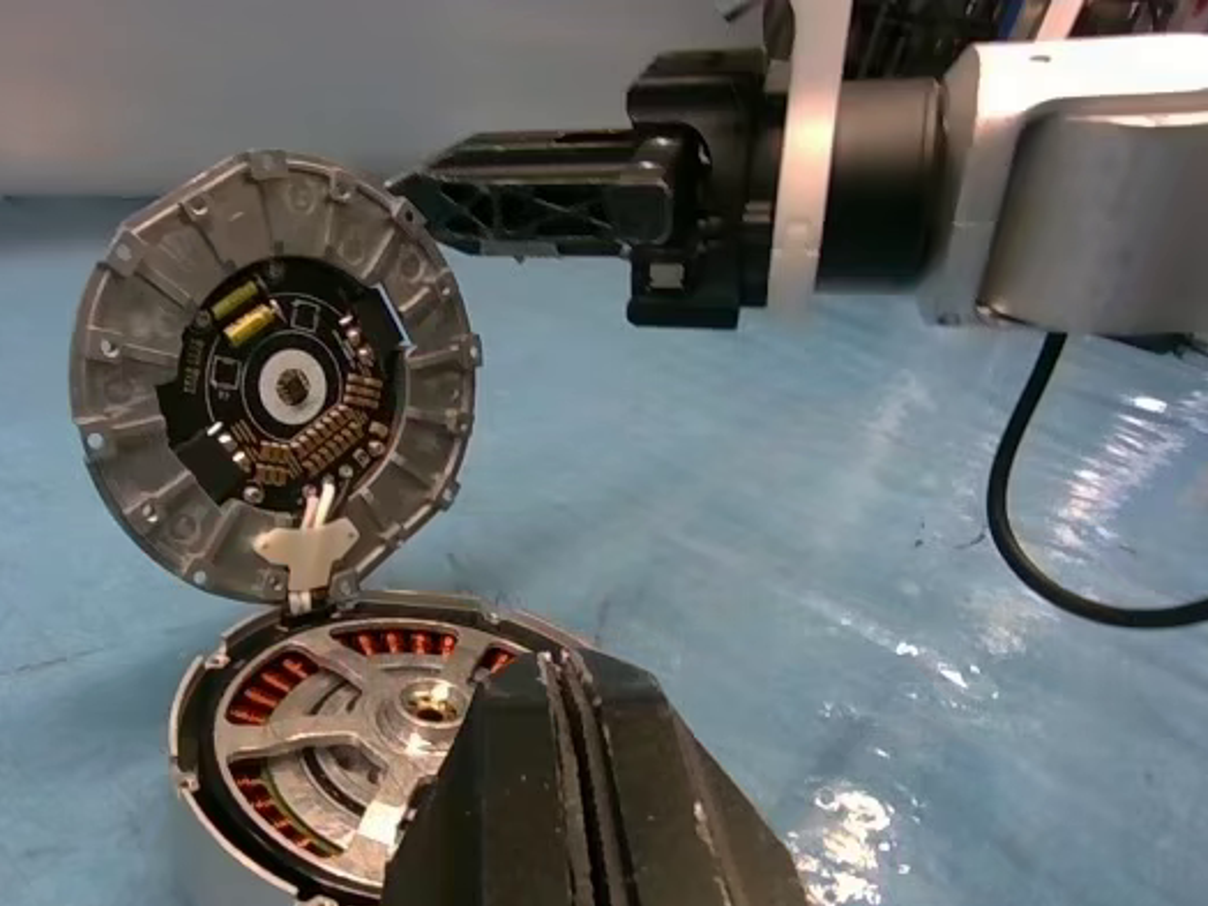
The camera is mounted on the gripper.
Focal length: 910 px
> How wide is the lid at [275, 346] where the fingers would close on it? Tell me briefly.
Maybe 0.084 meters.
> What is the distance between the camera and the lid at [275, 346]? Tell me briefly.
Somewhere near 0.186 meters.
